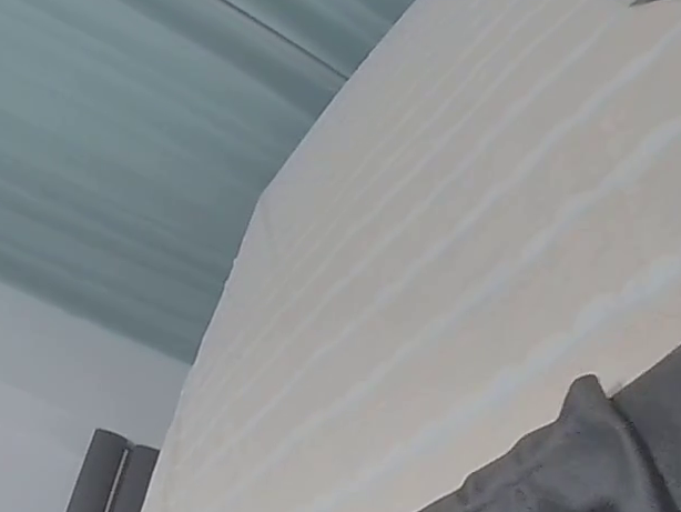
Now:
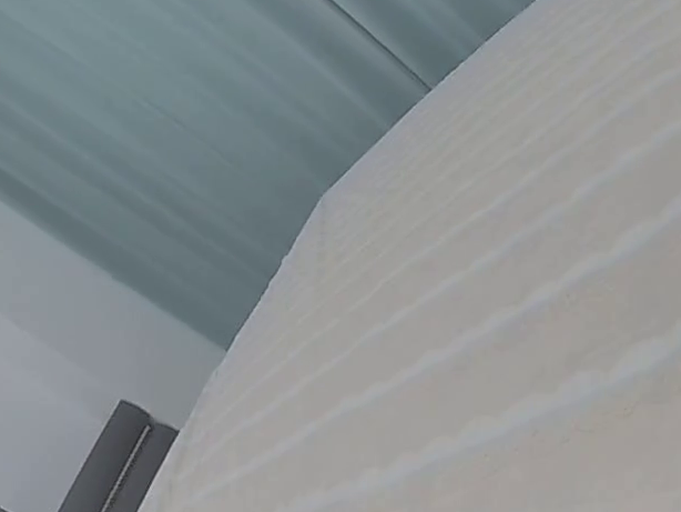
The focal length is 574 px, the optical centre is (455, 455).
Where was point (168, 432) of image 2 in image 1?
[146, 450]
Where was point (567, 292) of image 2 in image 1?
[484, 215]
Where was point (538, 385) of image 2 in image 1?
[472, 282]
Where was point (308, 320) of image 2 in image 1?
[276, 299]
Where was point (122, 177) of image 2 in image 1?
[63, 211]
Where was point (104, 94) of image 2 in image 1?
[34, 135]
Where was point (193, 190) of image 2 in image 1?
[134, 212]
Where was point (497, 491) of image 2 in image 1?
[454, 357]
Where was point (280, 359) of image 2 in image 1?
[255, 338]
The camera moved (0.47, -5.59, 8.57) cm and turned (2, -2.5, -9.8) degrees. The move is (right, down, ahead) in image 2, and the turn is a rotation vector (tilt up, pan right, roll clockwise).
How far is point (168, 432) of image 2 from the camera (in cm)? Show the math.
Match in image 1: (146, 450)
Lens distortion: too large to triangulate
Depth by eye ≈ 228.4 cm
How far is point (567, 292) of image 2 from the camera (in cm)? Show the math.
Match in image 1: (484, 215)
Lens distortion: too large to triangulate
Depth by eye ≈ 26.8 cm
